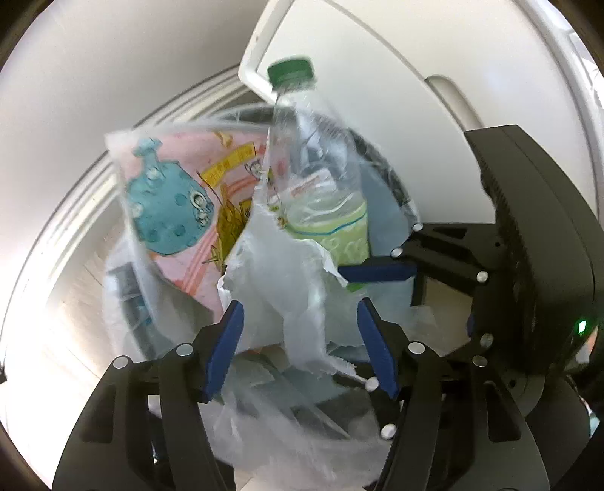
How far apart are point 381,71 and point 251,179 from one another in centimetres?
13.4

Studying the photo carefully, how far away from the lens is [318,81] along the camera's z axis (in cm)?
17.4

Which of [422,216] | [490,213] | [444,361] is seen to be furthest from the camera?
[422,216]

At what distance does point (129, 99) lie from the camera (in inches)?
8.41

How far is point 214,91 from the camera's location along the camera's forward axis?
0.35 m

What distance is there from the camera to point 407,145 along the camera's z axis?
177 millimetres

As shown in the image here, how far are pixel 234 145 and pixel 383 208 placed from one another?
148 mm

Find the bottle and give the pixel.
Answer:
(318, 159)

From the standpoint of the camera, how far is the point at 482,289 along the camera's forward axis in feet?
0.31

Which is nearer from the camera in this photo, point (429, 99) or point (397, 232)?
point (429, 99)

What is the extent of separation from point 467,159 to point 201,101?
422 millimetres

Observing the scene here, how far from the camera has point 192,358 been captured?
0.225 feet

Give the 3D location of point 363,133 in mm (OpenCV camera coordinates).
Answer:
(61, -104, 193)

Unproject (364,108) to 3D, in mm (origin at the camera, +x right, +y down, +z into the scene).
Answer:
(58, -119, 173)

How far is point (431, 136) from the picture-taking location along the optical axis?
15.6cm

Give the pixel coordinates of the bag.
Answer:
(287, 272)

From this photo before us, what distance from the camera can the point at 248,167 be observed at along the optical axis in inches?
5.40

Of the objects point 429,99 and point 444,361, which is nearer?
point 444,361

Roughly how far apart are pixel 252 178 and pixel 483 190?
19.4cm
